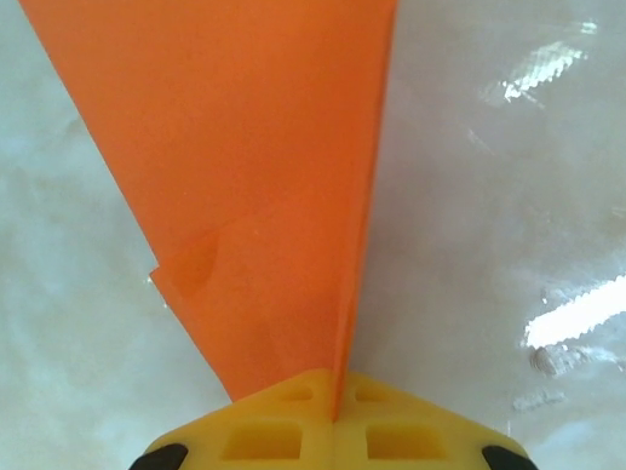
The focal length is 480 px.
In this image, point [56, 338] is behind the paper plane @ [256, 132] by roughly 20 mm.
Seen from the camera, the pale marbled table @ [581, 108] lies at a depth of 88 mm.
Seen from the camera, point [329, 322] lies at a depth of 104 mm.
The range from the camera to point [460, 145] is 93 mm.
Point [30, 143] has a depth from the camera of 110 mm.
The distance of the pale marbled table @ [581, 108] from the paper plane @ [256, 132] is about 64 mm.
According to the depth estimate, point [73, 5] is 102 mm from the camera.
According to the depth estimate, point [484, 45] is 89 mm from the camera.
